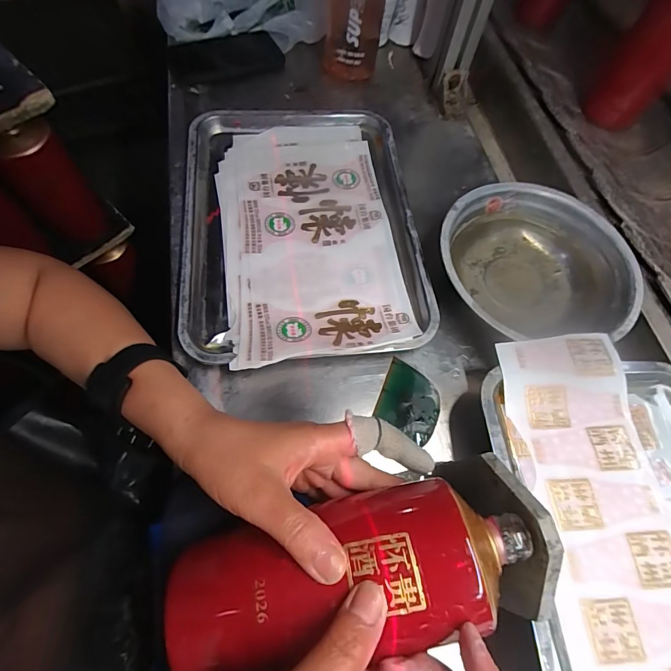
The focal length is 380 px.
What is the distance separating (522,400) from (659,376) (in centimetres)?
13.3

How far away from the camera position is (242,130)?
0.49 metres

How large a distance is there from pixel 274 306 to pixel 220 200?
0.15 m

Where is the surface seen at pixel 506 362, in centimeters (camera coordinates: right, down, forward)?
(15.0, 2.4, 34.3)

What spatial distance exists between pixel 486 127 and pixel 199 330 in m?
0.55

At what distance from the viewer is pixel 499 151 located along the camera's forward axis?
1.940ft

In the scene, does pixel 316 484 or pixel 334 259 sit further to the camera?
pixel 334 259

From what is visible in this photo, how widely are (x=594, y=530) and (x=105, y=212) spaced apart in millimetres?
733

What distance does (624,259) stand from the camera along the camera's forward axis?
16.19 inches

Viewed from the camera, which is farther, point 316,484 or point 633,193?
point 633,193

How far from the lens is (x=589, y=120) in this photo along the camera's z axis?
21.68 inches

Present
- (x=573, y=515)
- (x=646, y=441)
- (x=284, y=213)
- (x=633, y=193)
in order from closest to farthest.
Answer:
(x=573, y=515) → (x=646, y=441) → (x=284, y=213) → (x=633, y=193)

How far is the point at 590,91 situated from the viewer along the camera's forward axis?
54.7cm

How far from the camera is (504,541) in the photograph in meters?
0.23

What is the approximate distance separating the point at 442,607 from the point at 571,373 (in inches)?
9.57

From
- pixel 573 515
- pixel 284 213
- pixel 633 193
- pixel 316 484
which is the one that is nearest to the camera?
pixel 316 484

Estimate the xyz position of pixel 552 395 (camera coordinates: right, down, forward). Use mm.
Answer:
(189, 52, 340)

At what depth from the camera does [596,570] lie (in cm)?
28.7

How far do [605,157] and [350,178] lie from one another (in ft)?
1.14

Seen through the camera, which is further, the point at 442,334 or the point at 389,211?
the point at 389,211

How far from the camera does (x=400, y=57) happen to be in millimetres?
626

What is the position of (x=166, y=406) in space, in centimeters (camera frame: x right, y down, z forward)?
(-10.9, 4.6, 24.5)

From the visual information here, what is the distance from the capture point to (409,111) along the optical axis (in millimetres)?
561
